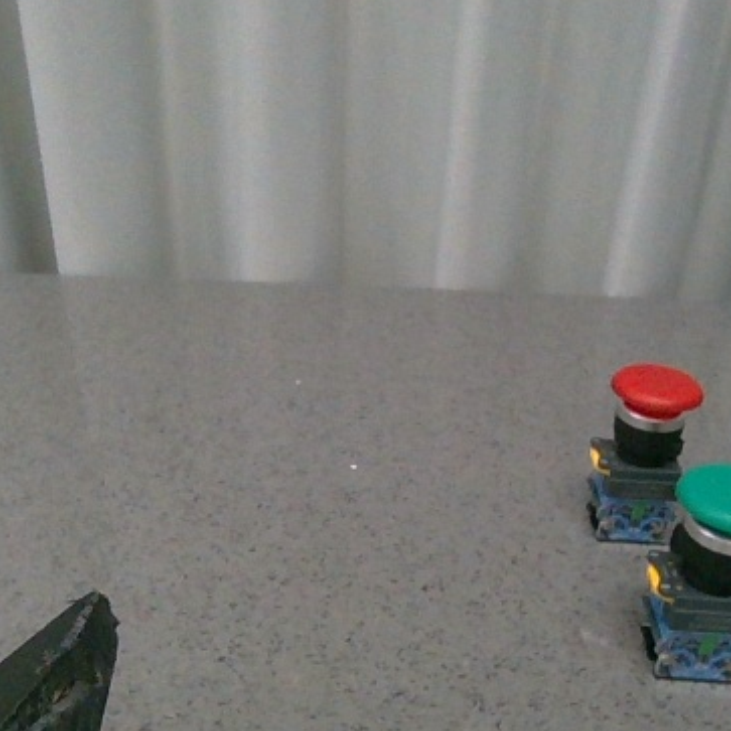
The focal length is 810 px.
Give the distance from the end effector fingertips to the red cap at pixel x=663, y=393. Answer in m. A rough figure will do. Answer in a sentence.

From the end effector fingertips to the red cap at pixel x=663, y=393 it is 0.27 metres.

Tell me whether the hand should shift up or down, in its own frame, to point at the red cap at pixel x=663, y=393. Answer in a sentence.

In the tool frame, pointing straight at the red cap at pixel x=663, y=393 requires the gripper to move down.

